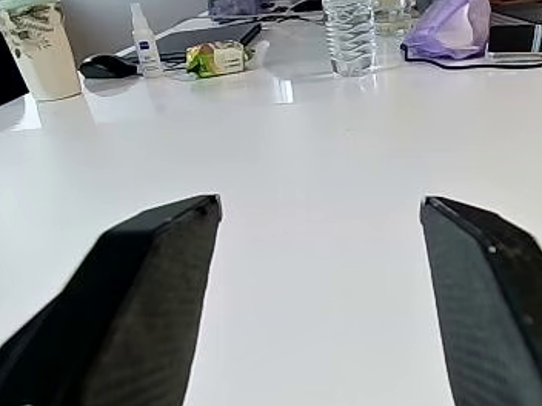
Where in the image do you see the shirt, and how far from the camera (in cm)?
No shirt in view
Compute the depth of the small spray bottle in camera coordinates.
Approximately 79.1 centimetres
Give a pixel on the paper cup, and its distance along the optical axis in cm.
<40, 42>, 70.5 centimetres
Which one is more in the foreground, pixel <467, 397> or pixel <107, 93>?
Pixel <467, 397>
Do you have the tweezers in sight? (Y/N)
N
